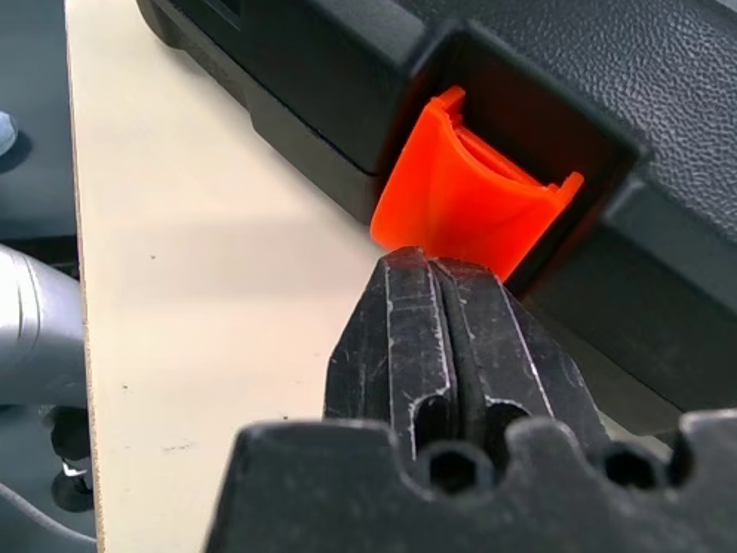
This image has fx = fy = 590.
how about the point at (x=289, y=366), is it farther than 60 millimeters from the camera
Answer yes or no. Answer: Yes.
The point at (x=89, y=307): more than 78 millimeters from the lens or not? Answer yes or no. Answer: Yes.
please estimate depth for the point at (x=128, y=132)
Give it in mm. Answer: ~148 millimeters.
What's the distance from my viewpoint to the point at (x=574, y=374)? Give it in mm. Answer: ~68 millimeters.
Work out how far the point at (x=712, y=14) is from the camera's viewpoint. Give it in mm. Answer: ~100 millimeters.
Estimate the camera's range to the point at (x=558, y=138). Give it in mm. Answer: ~89 millimeters.
